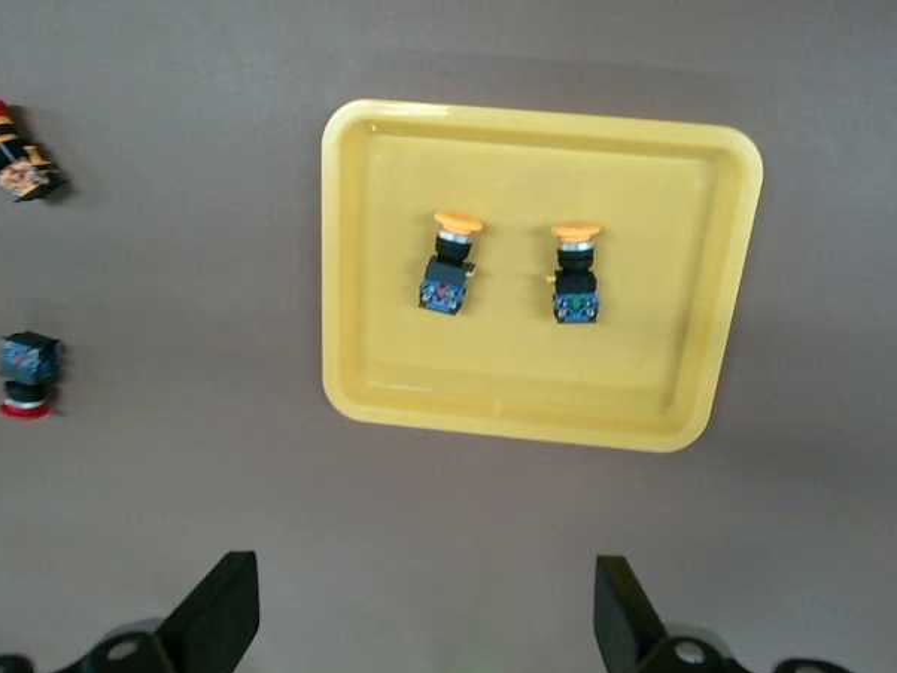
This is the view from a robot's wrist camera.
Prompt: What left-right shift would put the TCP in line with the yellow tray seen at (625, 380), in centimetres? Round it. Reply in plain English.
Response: Estimate: 15 cm to the right.

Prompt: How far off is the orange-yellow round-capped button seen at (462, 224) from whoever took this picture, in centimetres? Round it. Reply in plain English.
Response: I'd say 45 cm.

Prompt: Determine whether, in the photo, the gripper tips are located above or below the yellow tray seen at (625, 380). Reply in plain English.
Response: In the photo, the gripper tips are below the yellow tray seen at (625, 380).

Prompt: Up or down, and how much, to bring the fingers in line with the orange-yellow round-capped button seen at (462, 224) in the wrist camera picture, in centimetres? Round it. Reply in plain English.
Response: Should be 13 cm up.

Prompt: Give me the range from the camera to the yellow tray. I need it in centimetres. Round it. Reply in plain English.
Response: Estimated at 51 cm.

